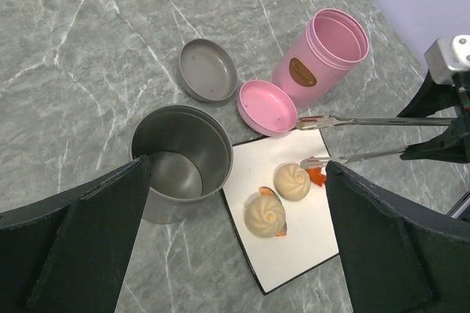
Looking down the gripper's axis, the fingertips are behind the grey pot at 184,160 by seven inches.
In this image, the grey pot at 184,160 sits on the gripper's left.
